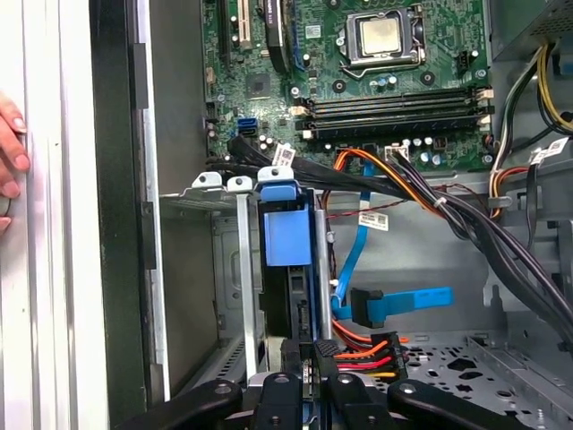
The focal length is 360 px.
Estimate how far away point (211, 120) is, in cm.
31.9
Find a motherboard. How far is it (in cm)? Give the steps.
Location: (320, 76)
Opposite edges: (206, 86), (488, 86)
Apparent size = 488 - 206 = 282 px
Real size ≈ 24.4 cm
Depth = focal length * real size / apparent size = 360 * 24.4 / 282 = 31.1 cm
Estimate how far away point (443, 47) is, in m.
0.304
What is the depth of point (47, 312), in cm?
36.0
